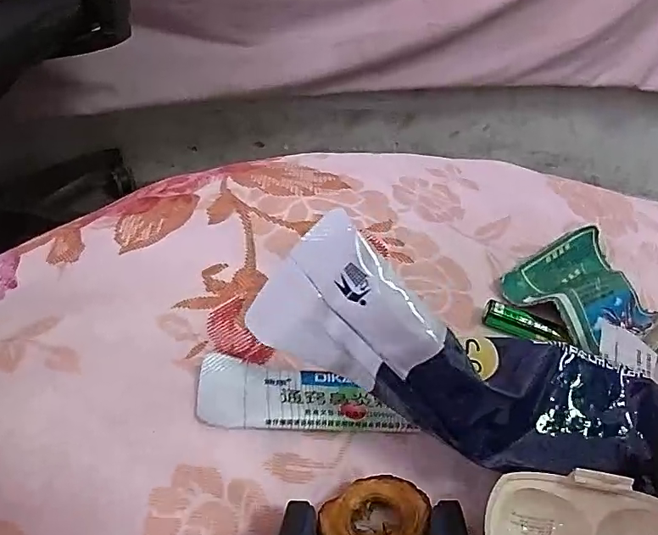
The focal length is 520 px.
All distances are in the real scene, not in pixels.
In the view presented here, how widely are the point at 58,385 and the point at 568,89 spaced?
47.50 inches

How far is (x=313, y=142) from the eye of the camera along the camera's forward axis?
1112mm

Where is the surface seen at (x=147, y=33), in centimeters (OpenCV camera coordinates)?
(-31.6, -42.6, 81.7)

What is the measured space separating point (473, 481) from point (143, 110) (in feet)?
3.398

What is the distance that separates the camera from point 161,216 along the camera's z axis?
21.0cm

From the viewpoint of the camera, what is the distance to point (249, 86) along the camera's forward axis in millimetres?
917

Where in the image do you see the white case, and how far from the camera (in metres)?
[586,531], 0.106 metres

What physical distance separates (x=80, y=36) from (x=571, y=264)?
0.575m

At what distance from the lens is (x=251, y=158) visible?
1116 millimetres

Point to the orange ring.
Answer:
(373, 531)

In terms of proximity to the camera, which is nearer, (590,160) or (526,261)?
(526,261)

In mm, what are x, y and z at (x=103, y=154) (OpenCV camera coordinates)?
(-470, -256, 1011)

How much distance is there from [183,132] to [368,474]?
103.3 centimetres

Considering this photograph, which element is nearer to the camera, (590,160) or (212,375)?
(212,375)

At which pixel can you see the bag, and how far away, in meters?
(541,408), 0.122 meters

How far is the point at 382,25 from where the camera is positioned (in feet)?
2.885

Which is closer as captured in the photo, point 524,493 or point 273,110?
point 524,493

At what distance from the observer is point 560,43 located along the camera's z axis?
0.916m

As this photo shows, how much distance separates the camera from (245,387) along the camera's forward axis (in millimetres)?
144

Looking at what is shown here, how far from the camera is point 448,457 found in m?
0.135

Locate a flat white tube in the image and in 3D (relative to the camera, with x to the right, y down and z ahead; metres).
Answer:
(273,400), at (-0.016, 0.037, 0.142)
